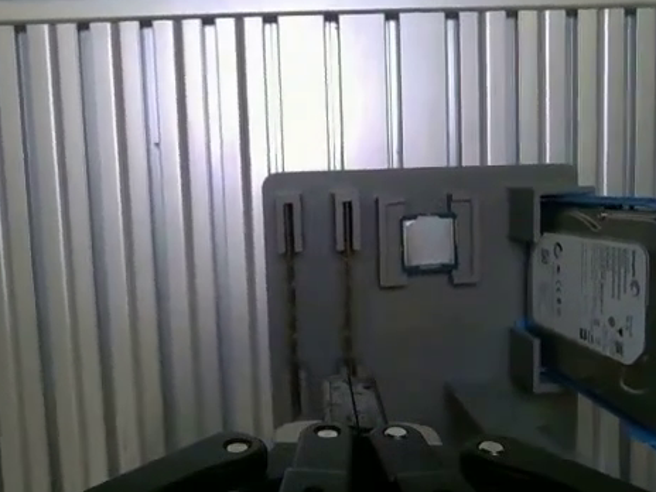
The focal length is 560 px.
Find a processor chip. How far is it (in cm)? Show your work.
Pixel: (427, 241)
Edges: (429, 215), (429, 270)
Span in pixels = 270 - 215 = 55 px
Actual span ≈ 3.5 cm
Depth = focal length · actual span / span in pixels = 560 · 3.5 / 55 = 35.6 cm
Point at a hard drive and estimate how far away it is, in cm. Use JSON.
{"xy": [618, 320], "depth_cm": 26.9}
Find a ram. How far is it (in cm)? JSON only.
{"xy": [348, 304], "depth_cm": 36.2}
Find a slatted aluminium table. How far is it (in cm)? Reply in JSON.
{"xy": [110, 249], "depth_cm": 36.6}
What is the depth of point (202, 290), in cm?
36.9
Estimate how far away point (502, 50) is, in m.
0.36
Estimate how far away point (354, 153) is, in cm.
36.4
